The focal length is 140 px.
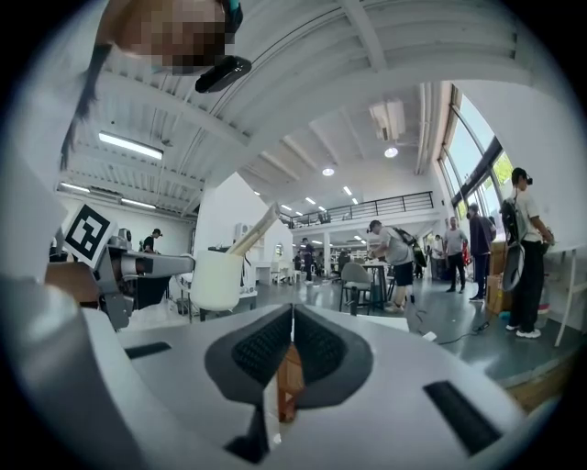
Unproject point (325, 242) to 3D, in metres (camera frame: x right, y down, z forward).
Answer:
(1.434, 0.347, 6.893)

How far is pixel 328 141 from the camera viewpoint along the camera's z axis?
575.1cm

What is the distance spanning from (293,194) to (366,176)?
4638 millimetres

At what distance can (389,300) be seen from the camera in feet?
7.482

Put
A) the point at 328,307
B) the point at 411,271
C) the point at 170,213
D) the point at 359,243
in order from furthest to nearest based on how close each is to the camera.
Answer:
the point at 359,243 → the point at 170,213 → the point at 328,307 → the point at 411,271

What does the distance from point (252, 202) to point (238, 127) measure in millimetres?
3059

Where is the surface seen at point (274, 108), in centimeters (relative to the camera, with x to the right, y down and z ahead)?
(-27.6, -158.6, 135.1)

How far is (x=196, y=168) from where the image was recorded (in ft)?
7.763

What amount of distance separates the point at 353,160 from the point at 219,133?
7.250 metres

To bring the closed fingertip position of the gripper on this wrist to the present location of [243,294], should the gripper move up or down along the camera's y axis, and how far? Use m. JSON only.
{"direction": "down", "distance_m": 0.505}

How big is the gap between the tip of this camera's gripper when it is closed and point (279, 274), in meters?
4.919

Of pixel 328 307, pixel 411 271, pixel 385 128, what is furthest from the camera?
pixel 385 128

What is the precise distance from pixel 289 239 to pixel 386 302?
15.012ft

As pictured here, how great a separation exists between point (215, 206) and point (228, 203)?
1.521 feet

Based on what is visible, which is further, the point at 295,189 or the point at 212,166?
the point at 295,189

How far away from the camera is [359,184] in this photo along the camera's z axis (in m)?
6.693

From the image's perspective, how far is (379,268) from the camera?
211.5 cm

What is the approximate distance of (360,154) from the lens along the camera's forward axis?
20.356 feet

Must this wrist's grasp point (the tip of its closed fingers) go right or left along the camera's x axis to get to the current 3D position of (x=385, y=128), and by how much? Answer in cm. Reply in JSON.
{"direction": "right", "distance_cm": 282.2}

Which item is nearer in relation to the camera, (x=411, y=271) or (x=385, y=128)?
(x=411, y=271)

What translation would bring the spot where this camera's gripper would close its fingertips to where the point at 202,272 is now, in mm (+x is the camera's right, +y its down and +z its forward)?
(-144, 5, 85)

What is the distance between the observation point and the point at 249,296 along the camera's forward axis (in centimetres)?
125.6

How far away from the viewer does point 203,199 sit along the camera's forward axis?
8.576 ft

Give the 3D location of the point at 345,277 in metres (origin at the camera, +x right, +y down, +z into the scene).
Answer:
(0.714, 0.615, 1.928)

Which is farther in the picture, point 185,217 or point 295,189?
point 295,189

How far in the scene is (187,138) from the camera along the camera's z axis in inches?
62.65

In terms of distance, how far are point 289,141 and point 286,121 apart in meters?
5.368
